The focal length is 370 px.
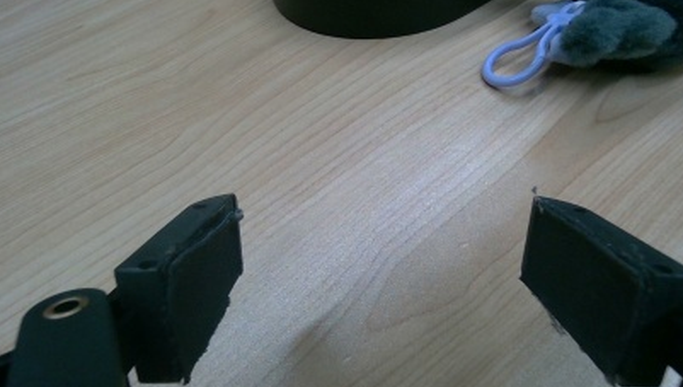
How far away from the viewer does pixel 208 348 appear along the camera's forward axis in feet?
0.40

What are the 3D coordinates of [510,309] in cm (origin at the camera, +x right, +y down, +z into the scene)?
(5.5, 3.8, 11.9)

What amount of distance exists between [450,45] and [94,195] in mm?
191

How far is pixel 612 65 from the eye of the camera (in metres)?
0.17

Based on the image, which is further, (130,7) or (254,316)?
(130,7)

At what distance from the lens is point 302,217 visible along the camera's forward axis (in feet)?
0.48

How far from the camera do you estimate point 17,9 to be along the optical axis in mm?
281

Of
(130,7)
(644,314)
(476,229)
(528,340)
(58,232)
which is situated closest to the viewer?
(644,314)

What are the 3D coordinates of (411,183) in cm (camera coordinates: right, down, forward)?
(2.9, -0.4, 15.1)

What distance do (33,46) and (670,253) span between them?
36.0 centimetres

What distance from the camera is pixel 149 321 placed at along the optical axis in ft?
0.21

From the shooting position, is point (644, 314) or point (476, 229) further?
point (476, 229)

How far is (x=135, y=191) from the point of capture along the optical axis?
6.51 inches

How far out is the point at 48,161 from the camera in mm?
183

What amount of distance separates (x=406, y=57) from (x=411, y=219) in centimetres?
9.9

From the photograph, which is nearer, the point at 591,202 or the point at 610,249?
the point at 610,249

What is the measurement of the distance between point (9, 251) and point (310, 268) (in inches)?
5.10

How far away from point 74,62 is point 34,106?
3.9 centimetres

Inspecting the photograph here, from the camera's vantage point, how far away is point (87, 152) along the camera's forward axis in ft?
0.60

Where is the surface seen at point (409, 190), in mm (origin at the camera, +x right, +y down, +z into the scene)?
(28, -1, 149)

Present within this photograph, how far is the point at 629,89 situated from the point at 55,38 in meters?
0.34

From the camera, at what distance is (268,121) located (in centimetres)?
18.1

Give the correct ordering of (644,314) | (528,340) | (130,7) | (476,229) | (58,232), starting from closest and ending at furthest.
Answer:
(644,314), (528,340), (476,229), (58,232), (130,7)
